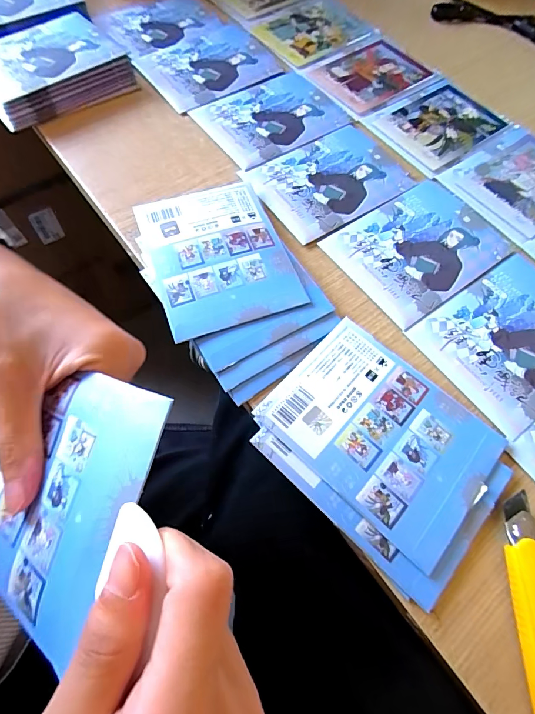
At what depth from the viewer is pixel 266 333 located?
0.931 feet

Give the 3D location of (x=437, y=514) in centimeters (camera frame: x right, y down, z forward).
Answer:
(10.6, 9.9, 23.3)

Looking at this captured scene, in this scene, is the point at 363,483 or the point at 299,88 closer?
the point at 363,483

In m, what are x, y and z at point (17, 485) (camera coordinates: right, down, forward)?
(-0.112, 0.058, 0.167)

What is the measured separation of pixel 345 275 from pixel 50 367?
0.23 metres

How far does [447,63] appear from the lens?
0.46 metres

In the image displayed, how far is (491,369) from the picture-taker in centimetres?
28.3

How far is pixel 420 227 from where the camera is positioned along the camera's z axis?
0.34 metres

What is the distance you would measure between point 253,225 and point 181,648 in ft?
0.96

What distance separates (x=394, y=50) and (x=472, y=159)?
0.18 m

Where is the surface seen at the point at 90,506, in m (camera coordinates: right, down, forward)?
(-0.071, 0.060, 0.151)

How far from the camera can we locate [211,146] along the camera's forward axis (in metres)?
0.38

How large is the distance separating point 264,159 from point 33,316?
281mm

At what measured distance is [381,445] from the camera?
24.9cm

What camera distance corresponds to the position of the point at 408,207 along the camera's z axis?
13.68 inches

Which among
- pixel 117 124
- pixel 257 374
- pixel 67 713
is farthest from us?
pixel 117 124

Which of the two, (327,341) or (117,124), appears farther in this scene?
(117,124)

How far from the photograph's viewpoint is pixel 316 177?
36.3 cm

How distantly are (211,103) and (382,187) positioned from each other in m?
0.21

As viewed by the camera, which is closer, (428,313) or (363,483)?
(363,483)

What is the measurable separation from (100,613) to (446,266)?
0.33m

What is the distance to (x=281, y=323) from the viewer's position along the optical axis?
0.29 metres

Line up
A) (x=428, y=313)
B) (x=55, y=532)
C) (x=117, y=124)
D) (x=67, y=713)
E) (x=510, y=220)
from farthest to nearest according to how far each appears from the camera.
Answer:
(x=117, y=124), (x=510, y=220), (x=428, y=313), (x=55, y=532), (x=67, y=713)
